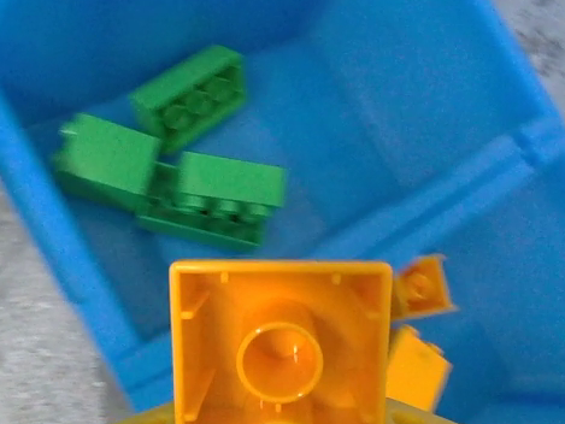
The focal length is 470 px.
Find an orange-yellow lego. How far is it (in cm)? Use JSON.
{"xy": [280, 367], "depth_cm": 7.1}
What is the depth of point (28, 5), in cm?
16.8
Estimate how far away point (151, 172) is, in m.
0.230
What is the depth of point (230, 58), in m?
0.257
